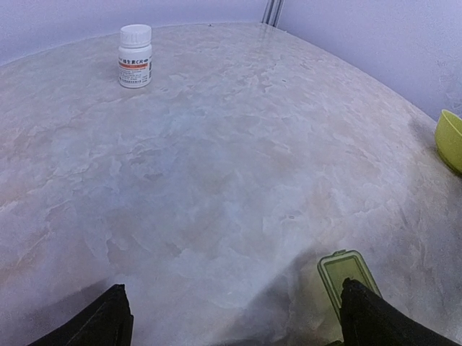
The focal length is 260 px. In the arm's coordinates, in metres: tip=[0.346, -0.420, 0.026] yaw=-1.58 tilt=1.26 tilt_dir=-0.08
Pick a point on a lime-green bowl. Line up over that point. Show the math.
Lime-green bowl: pixel (448, 133)
Where the gripper would land: (226, 311)
Error right in the picture ≈ 0.279 m
Error up in the picture ≈ 0.174 m
Picture right, in the arm's axes = (cos(yaw), sin(yaw)) = (cos(-1.58), sin(-1.58)) = (-0.009, -1.000)
Picture up, in the arm's axes = (-sin(yaw), cos(yaw)) = (1.000, -0.009)
Move = error right × picture right + error up × picture up = 0.279 × (-0.009, -1.000) + 0.174 × (1.000, -0.009) = (0.171, -0.281) m
New position = tip + move = (0.346, -0.420) + (0.171, -0.281) = (0.517, -0.701) m
Distance to move = √(0.171² + (-0.281)²) = 0.329 m
Lined up before the move (within 0.02 m)? 0.329 ≥ 0.02, so no
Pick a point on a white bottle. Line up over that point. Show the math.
White bottle: pixel (135, 50)
Where the gripper would land: (226, 311)
Error right in the picture ≈ -0.094 m
Error up in the picture ≈ 0.191 m
Picture right, in the arm's axes = (cos(yaw), sin(yaw)) = (cos(-1.58), sin(-1.58)) = (-0.009, -1.000)
Picture up, in the arm's axes = (-sin(yaw), cos(yaw)) = (1.000, -0.009)
Move = error right × picture right + error up × picture up = -0.094 × (-0.009, -1.000) + 0.191 × (1.000, -0.009) = (0.192, 0.092) m
New position = tip + move = (0.346, -0.420) + (0.192, 0.092) = (0.538, -0.328) m
Distance to move = √(0.192² + 0.092²) = 0.213 m
Lined up before the move (within 0.02 m)? 0.213 ≥ 0.02, so no
